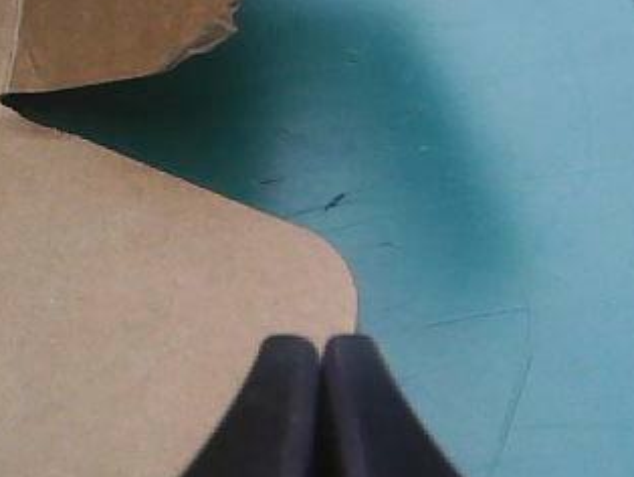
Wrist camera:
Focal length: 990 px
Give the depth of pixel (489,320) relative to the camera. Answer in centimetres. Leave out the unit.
24.0

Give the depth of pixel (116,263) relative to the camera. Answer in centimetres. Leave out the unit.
23.8

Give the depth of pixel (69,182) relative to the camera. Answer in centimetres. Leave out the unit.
24.5

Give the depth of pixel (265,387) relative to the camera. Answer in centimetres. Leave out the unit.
10.4

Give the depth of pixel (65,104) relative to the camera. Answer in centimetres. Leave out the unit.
25.7

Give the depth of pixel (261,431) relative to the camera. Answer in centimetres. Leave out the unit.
9.6

